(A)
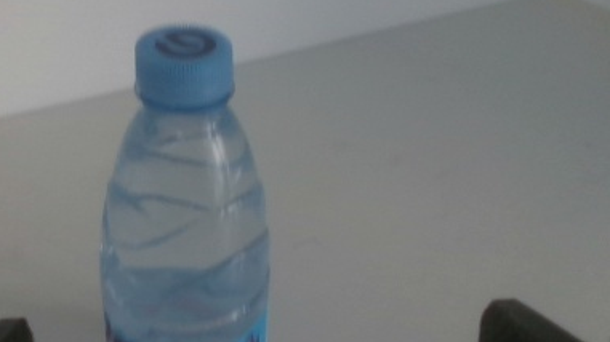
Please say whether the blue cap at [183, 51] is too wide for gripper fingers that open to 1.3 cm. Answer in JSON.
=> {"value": true}
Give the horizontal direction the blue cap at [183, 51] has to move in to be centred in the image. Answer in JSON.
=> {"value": "right"}
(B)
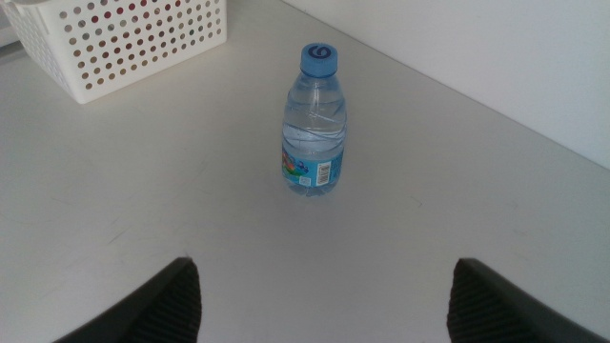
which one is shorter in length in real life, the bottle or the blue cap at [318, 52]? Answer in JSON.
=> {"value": "blue cap"}
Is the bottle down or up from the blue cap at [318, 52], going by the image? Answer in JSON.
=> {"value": "down"}
